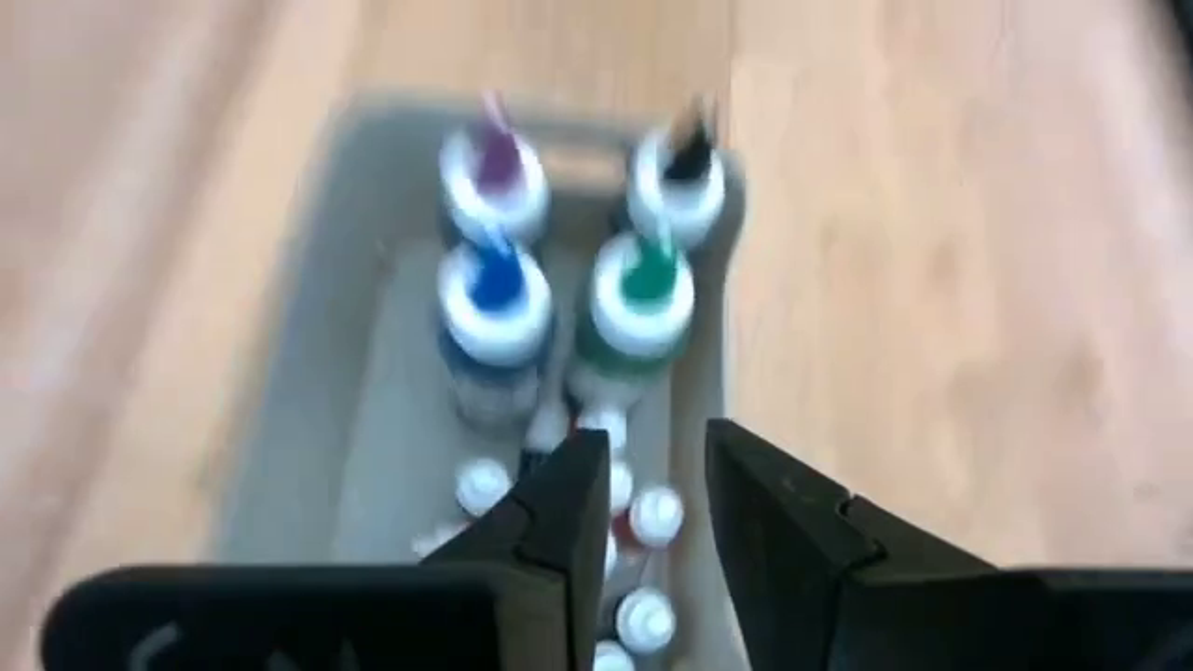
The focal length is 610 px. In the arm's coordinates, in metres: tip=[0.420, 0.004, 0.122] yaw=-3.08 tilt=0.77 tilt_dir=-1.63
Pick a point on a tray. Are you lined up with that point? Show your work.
Tray: pixel (355, 446)
Spot straight below the gripper: (589, 524)
Gap right in the image: about -0.089 m
Gap up in the image: about 0.027 m
Image right, in the arm's axes = (cos(yaw), sin(yaw)) = (cos(-3.08), sin(-3.08)) = (-0.998, -0.062)
Image up, in the arm's axes = (-sin(yaw), cos(yaw)) = (0.062, -0.998)
Move = gap right * image right + gap up * image up = -0.089 * (-0.998, -0.062) + 0.027 * (0.062, -0.998) = (0.090, -0.021) m
Goal = tip + move = (0.420, 0.004) + (0.090, -0.021) = (0.510, -0.017) m
Distance to move = sqrt(0.090^2 + (-0.021)^2) = 0.092 m
Lined up (within 0.02 m)? 0.092 >= 0.02, so no
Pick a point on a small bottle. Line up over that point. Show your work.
Small bottle: pixel (491, 166)
Spot straight below the gripper: (589, 524)
Gap right in the image: about -0.036 m
Gap up in the image: about 0.073 m
Image right, in the arm's axes = (cos(yaw), sin(yaw)) = (cos(-3.08), sin(-3.08)) = (-0.998, -0.062)
Image up, in the arm's axes = (-sin(yaw), cos(yaw)) = (0.062, -0.998)
Move = gap right * image right + gap up * image up = -0.036 * (-0.998, -0.062) + 0.073 * (0.062, -0.998) = (0.040, -0.071) m
Goal = tip + move = (0.420, 0.004) + (0.040, -0.071) = (0.460, -0.067) m
Distance to move = sqrt(0.040^2 + (-0.071)^2) = 0.081 m
Lined up already (within 0.02 m)? 0.081 >= 0.02, so no
